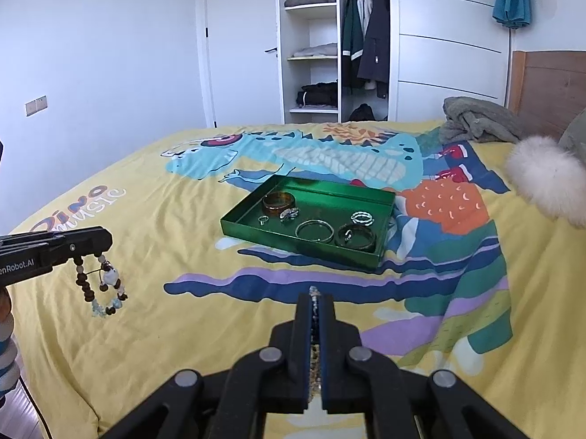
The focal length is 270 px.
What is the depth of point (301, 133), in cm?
110.3
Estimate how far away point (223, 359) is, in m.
0.303
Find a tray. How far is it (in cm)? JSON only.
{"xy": [248, 231], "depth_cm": 48.8}
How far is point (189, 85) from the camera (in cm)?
222.6
